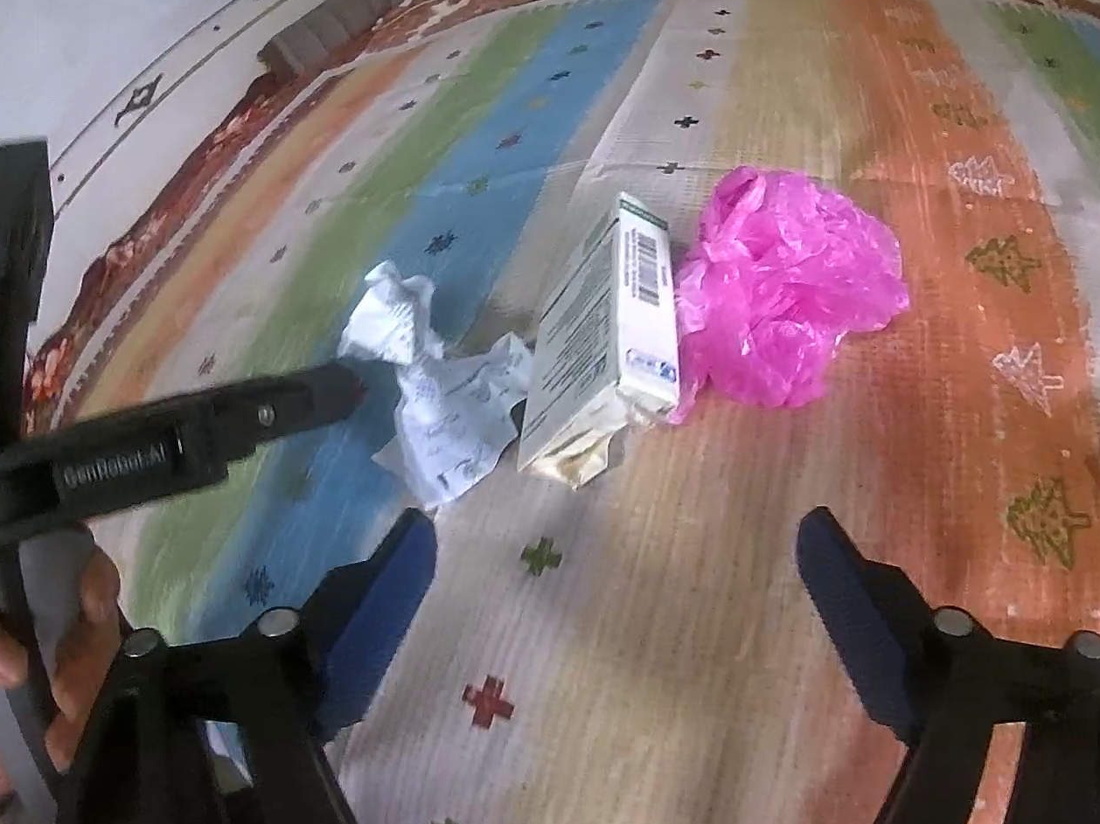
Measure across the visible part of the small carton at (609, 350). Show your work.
True size ~ 11.0 cm
Opposite edges: (589, 478), (633, 199)
Size in the image = sqrt((633 - 589)**2 + (478 - 199)**2) = 282 px
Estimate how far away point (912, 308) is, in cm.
21.7
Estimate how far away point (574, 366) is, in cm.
18.2
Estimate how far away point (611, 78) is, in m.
0.411
